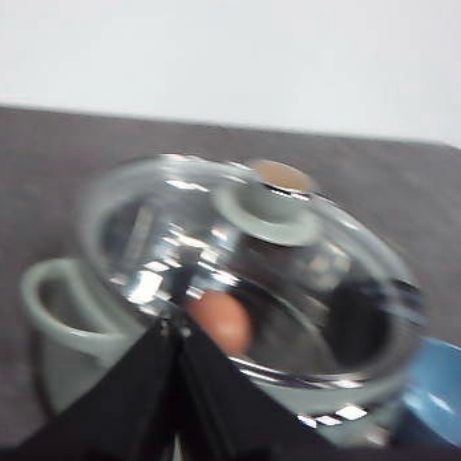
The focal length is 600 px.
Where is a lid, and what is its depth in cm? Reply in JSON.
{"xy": [181, 230], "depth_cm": 47.7}
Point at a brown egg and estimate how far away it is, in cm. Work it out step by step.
Location: (219, 312)
Opposite edges: (203, 296), (248, 345)
Size in the image = √((248 − 203)² + (345 − 296)²) = 67 px
Actual size ≈ 4.4 cm
Distance from the camera = focal length × actual size / size in the image = 600 × 4.4 / 67 = 39.4 cm
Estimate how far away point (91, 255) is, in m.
0.346
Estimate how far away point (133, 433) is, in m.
0.082
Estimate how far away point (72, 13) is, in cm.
80.1
